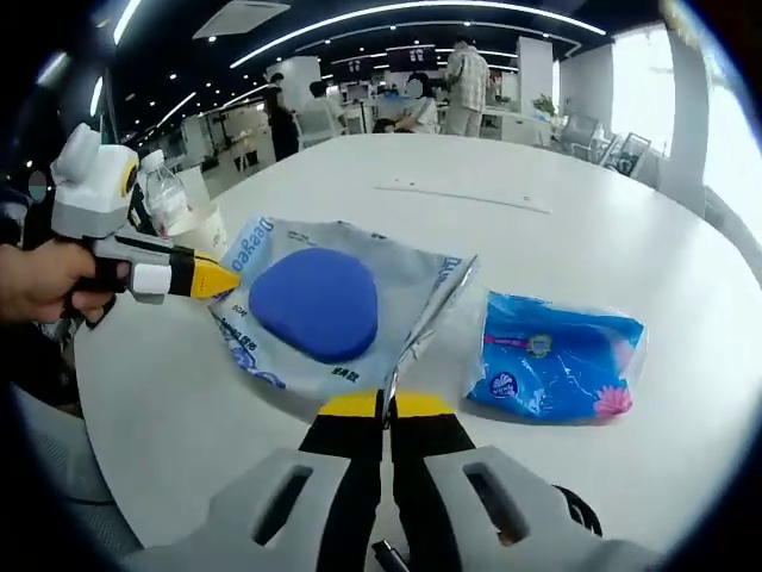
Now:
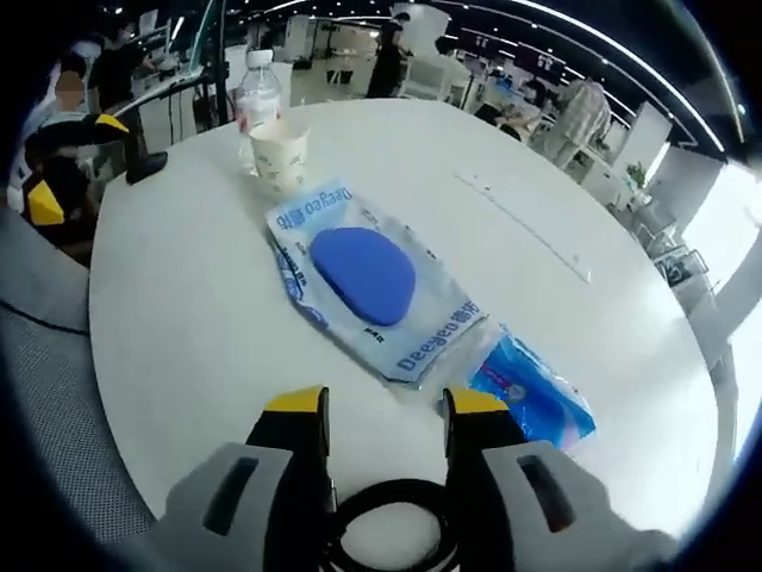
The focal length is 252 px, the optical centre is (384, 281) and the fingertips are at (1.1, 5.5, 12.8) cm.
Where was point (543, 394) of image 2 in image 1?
[571, 328]
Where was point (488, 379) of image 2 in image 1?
[503, 348]
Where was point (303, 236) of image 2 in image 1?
[239, 297]
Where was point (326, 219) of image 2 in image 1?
[257, 266]
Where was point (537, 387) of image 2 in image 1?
[561, 325]
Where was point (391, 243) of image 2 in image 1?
[331, 251]
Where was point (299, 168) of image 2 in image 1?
[224, 247]
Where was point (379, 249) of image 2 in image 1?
[319, 265]
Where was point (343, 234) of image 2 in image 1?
[277, 269]
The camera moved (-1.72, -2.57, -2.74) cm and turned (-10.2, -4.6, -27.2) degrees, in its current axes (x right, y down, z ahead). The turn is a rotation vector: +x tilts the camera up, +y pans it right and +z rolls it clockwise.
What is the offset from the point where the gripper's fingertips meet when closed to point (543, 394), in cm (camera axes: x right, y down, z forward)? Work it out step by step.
Match in image 1: (571, 328)
Lens distortion: too large to triangulate
Depth by eye: about 15.1 cm
Right of the camera: about 12.2 cm
Down from the camera: about 8.7 cm
From the fingertips = (right, down, depth) - fingertips = (12.2, 8.7, 15.1) - (1.1, 5.5, 12.8) = (11.1, 3.2, 2.3) cm
Between the fingers? no
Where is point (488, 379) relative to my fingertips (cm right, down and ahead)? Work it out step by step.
Match in image 1: (503, 348)
Lens distortion: too large to triangulate
Depth by eye: about 16.6 cm
Right of the camera: about 7.8 cm
Down from the camera: about 7.3 cm
From the fingertips = (right, down, depth) - fingertips = (7.8, 7.3, 16.6) - (1.1, 5.5, 12.8) = (6.7, 1.8, 3.8) cm
Between the fingers? no
